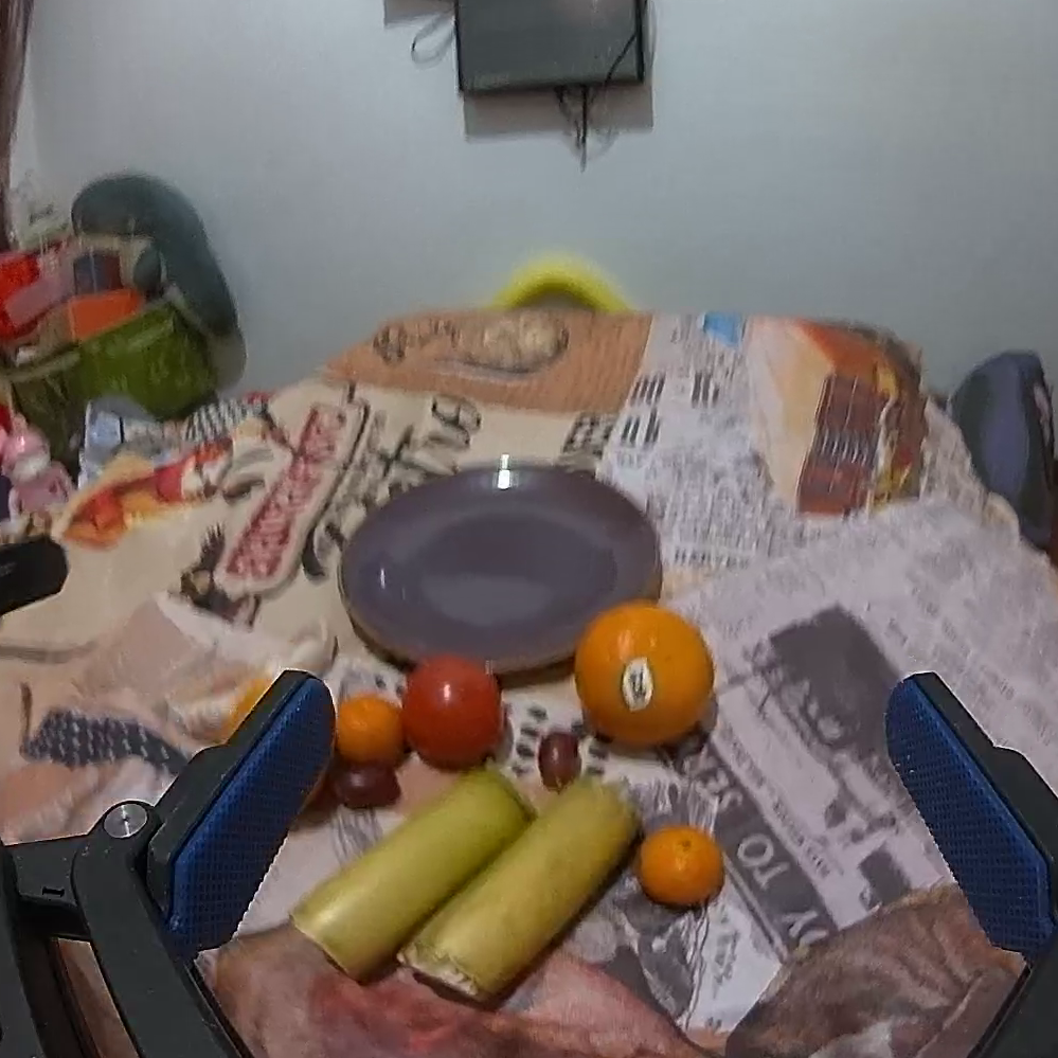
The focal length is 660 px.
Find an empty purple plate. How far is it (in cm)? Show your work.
Location: (501, 565)
Edges: (350, 617), (653, 525)
Span in pixels = sqrt((653 - 350)**2 + (617 - 525)**2) = 317 px
Real span ~ 18.9 cm
Distance = focal length * real span / span in pixels = 660 * 18.9 / 317 = 39.4 cm
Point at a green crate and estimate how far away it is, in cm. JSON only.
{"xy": [108, 350], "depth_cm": 116.9}
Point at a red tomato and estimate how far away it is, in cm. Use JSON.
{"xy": [450, 707], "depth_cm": 26.9}
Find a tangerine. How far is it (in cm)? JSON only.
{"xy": [682, 865], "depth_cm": 22.0}
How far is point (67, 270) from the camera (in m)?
1.14
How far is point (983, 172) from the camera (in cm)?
116.7
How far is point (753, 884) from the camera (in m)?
0.23
